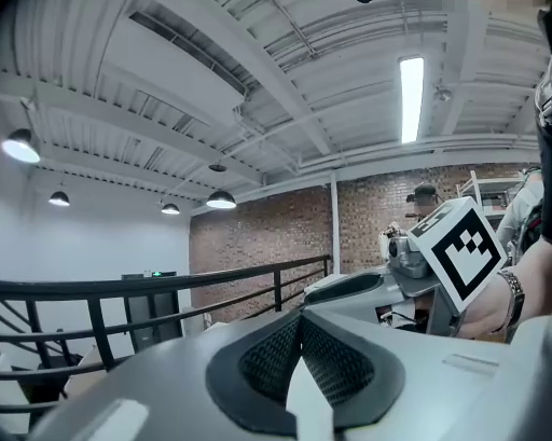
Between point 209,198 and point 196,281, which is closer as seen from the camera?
point 196,281

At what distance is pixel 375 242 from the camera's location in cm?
243.4

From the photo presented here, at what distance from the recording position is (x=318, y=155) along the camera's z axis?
3138mm

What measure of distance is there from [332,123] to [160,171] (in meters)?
4.126

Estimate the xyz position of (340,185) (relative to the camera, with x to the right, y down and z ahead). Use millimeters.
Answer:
(1216, -682, 2955)

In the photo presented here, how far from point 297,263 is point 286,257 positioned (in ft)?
5.320

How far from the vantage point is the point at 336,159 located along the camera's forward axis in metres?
2.639

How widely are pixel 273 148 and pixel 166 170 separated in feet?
9.446

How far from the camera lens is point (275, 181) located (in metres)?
4.003

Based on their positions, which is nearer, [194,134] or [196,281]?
[196,281]

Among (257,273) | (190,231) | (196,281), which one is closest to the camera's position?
(196,281)

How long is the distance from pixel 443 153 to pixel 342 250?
101.78 inches

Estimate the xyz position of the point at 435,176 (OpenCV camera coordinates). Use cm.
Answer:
(261.6, -81.5, 194.6)

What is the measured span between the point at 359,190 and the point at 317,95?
1744 millimetres

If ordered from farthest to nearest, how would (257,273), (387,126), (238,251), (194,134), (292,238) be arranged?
(238,251), (292,238), (194,134), (387,126), (257,273)

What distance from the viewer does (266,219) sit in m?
3.985

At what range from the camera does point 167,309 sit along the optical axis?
219.47 inches

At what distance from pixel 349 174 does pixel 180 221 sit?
606.4cm

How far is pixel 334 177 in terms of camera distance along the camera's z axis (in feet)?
9.518

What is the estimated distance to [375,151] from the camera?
2.258 metres

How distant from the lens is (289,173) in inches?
148.88

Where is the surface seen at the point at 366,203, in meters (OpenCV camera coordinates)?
(1.586, -0.330, 2.622)

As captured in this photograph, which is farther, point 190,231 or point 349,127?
point 190,231
